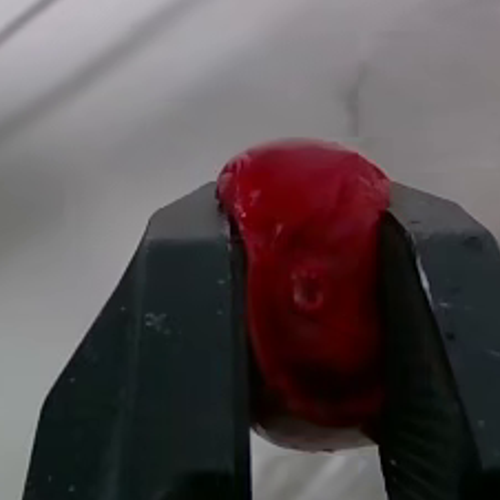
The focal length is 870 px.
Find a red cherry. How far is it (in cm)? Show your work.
Position in the image: (304, 282)
Endpoints: (304, 142), (304, 421)
Apparent size = 421 - 142 = 279 px
Real size ≈ 2.6 cm
Distance = focal length · real size / apparent size = 870 · 2.6 / 279 = 8.1 cm
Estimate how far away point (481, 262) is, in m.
0.072
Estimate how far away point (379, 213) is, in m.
0.081
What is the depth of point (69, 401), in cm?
6.5
